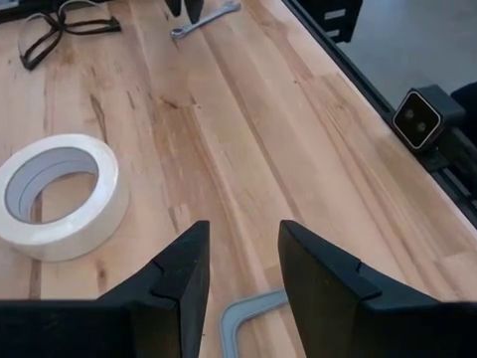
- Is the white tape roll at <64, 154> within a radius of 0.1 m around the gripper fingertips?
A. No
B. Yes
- A. No
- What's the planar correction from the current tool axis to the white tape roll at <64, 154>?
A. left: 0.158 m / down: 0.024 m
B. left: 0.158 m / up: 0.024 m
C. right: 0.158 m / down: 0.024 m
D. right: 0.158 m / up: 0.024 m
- A. left: 0.158 m / down: 0.024 m
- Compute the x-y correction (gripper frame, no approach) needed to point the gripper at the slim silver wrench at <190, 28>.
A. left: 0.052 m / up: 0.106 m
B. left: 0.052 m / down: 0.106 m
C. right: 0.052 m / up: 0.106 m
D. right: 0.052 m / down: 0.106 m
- A. left: 0.052 m / up: 0.106 m
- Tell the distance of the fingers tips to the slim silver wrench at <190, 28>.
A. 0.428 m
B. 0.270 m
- A. 0.428 m
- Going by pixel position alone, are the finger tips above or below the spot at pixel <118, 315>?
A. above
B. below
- A. above
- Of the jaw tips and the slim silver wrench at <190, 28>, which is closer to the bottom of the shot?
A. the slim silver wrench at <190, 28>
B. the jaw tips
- B. the jaw tips
